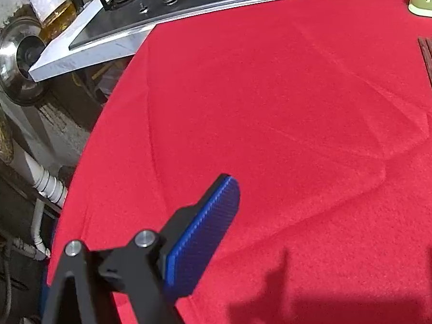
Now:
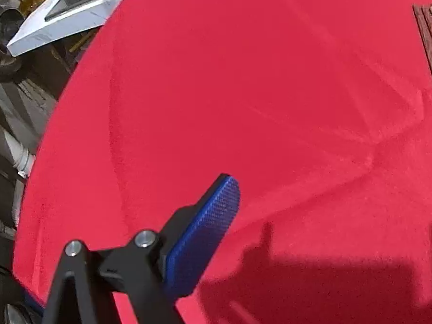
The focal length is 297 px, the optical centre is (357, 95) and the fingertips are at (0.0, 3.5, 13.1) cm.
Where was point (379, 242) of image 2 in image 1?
[392, 241]
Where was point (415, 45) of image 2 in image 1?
[421, 74]
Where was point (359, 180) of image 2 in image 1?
[374, 190]
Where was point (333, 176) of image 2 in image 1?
[353, 187]
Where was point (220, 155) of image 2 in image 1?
[248, 171]
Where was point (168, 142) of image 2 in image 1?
[205, 163]
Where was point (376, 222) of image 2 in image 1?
[389, 224]
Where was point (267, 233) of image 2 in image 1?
[296, 237]
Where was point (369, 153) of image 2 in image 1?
[382, 167]
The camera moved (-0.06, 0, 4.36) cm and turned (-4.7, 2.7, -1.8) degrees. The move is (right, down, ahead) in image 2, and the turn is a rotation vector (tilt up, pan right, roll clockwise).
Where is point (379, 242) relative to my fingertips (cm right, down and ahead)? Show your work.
Match in image 1: (392, 241)
Lens distortion: significant, but it mostly cancels in the depth
Without the rotation = (392, 241) rotated by (4.7, -2.7, 1.8) degrees = (373, 212)
Parallax in y = 212 - 242 = -30 px
Pixels from centre = 212 - 95 = 117 px
Depth = (focal length * move down - pixels from centre * move ahead) / parallax = (297 * 0 - 117 * 4.36) / (-30) = (0 - 510.12) / (-30) = -510.12 / (-30) = 17.0 cm
Right of the camera ~ 1.4 cm
Down from the camera ~ 9.2 cm
From the fingertips = (right, down, depth) - fingertips = (1.4, 9.2, 17.0) - (0.0, 3.5, 13.1) = (1.4, 5.7, 3.9) cm
Is that point where the fingertips would close? no
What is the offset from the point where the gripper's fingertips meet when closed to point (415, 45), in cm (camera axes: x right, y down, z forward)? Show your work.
Match in image 1: (421, 74)
Lens distortion: small
Without the rotation = (421, 74) rotated by (4.7, -2.7, 1.8) degrees = (408, 51)
Parallax in x = 408 - 415 = -7 px, too small to triangulate
Depth ~ 28.0 cm
Right of the camera ~ 5.6 cm
Down from the camera ~ -4.8 cm
From the fingertips = (right, down, depth) - fingertips = (5.6, -4.8, 28.0) - (0.0, 3.5, 13.1) = (5.6, -8.3, 14.9) cm
Is that point where the fingertips would close? no
